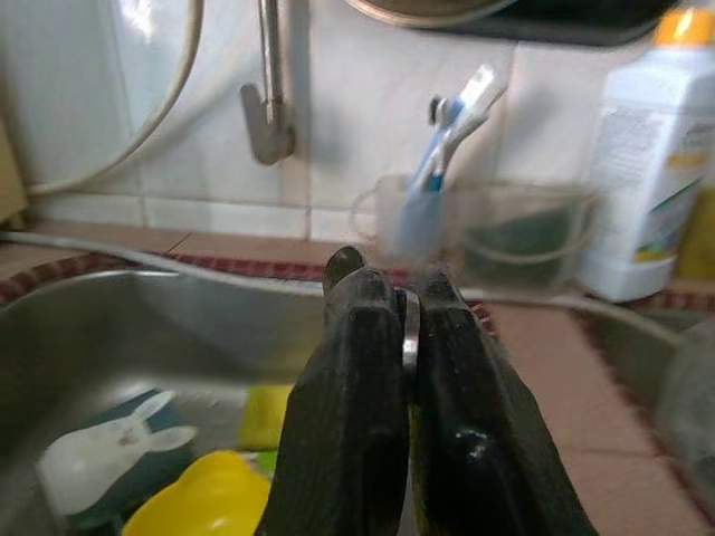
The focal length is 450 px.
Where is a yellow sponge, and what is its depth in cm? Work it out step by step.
Position in the image: (259, 432)
Edge pixels: (255, 451), (271, 385)
Span in pixels = √((271 - 255)² + (451 - 385)²) = 68 px
Real span ≈ 6.4 cm
Distance = focal length × real span / span in pixels = 450 × 6.4 / 68 = 42.4 cm
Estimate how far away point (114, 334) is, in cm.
43.9
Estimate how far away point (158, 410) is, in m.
0.369
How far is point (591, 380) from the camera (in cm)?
29.6
